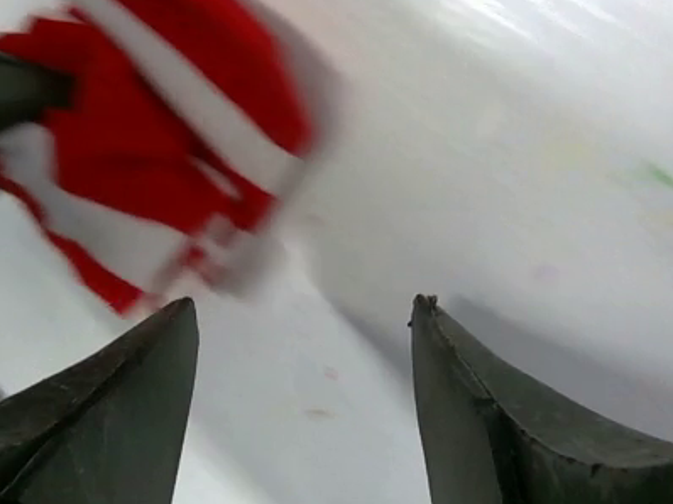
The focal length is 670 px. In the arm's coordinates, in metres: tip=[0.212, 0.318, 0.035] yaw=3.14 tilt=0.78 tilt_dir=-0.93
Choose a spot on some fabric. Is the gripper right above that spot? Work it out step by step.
Fabric: pixel (181, 141)
Going straight down, the gripper lands at: (355, 284)
Gap right in the image ≈ -0.045 m
Gap up in the image ≈ 0.036 m
Image right, in the arm's axes = (cos(yaw), sin(yaw)) = (cos(3.14), sin(3.14)) = (-1.000, 0.002)
Image up, in the arm's axes = (-sin(yaw), cos(yaw)) = (-0.002, -1.000)
Move = gap right * image right + gap up * image up = -0.045 * (-1.000, 0.002) + 0.036 * (-0.002, -1.000) = (0.045, -0.036) m
Target = tip + move = (0.212, 0.318) + (0.045, -0.036) = (0.257, 0.282) m
Distance to move = sqrt(0.045^2 + (-0.036)^2) = 0.058 m
Lined up (within 0.02 m)? 0.058 >= 0.02, so no
